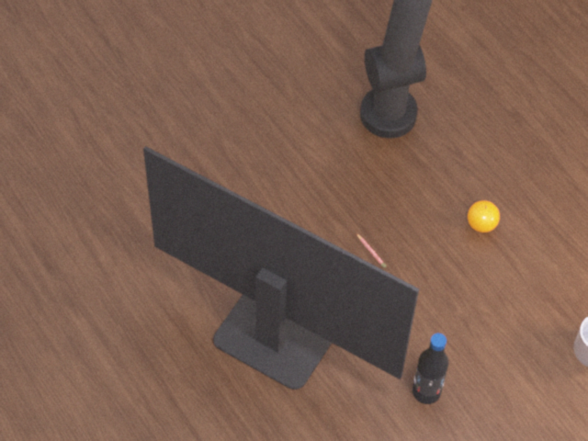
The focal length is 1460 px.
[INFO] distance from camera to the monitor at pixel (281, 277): 9.2 feet
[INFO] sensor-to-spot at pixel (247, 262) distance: 9.3 feet
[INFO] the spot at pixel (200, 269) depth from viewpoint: 9.8 feet
